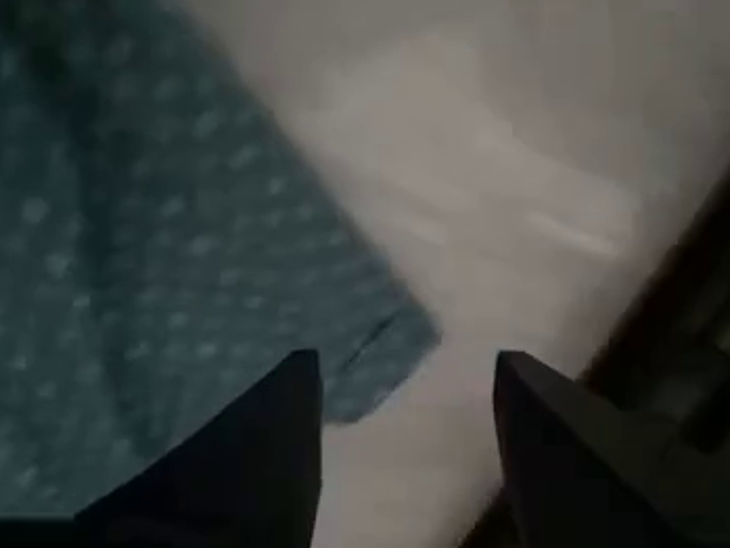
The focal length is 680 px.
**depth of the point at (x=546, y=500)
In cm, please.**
8

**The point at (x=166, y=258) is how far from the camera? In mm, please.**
160

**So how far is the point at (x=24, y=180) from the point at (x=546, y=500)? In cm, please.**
12

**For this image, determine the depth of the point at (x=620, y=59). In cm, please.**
17

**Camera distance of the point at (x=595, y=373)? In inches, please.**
9

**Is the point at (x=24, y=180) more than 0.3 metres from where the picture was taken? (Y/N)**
N.

